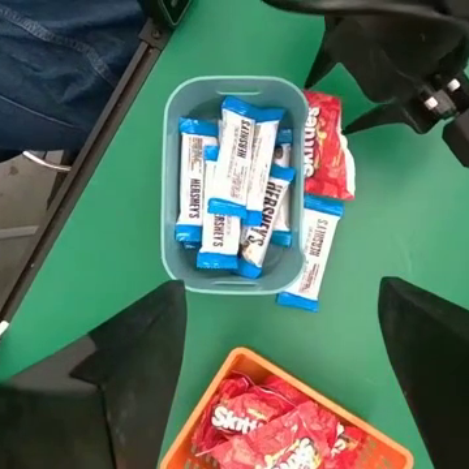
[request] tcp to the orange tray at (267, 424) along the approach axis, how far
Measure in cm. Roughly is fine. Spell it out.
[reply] fifteen centimetres
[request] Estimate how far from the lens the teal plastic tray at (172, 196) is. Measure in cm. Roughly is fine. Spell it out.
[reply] thirty-two centimetres
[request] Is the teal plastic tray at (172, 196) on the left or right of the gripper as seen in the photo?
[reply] left
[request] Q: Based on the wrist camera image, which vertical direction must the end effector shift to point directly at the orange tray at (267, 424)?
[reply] down
